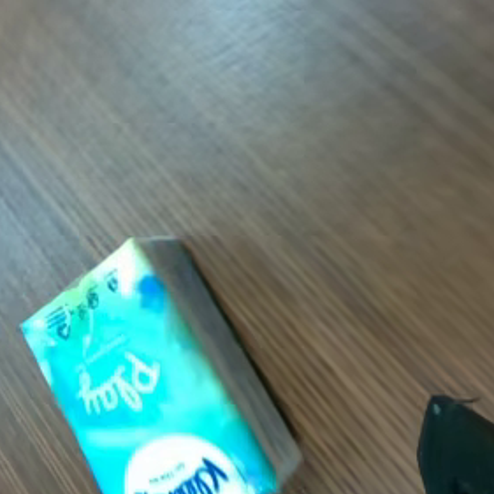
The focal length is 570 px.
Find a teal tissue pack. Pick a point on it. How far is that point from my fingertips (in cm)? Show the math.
Where the fingertips would meet: at (184, 422), depth ~ 9.5 cm
Teal tissue pack: at (188, 449), depth ~ 14.3 cm
Forward = object depth - fingertip depth = 14.3 - 9.5 = 4.8 cm
Right of the fingertips ~ 0.1 cm
Down from the fingertips ~ 2.4 cm
Straight-line distance = sqrt(forward**2 + right**2 + down**2) = sqrt(4.8**2 + 0.1**2 + 2.4**2) = 5.4 cm
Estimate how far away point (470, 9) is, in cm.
14.0
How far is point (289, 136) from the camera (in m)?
0.16
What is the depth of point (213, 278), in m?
0.17
